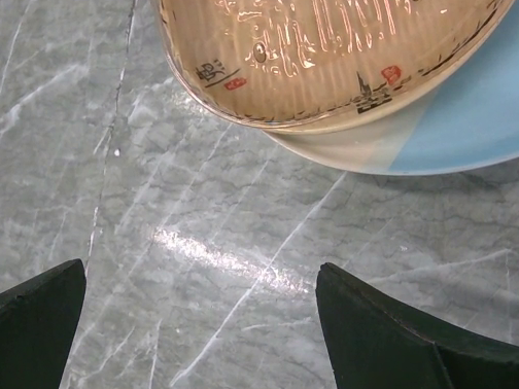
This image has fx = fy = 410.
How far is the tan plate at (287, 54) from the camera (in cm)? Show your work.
Physical size ≈ 12.6 cm
Opposite edges: (168, 54), (470, 54)
Apparent size = 470 - 168 = 302 px
Distance from the camera = focal length × physical size / apparent size = 410 × 12.6 / 302 = 17.1 cm
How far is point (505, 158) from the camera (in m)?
0.149
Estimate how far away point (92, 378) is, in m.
0.330
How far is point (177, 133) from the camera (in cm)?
27.4
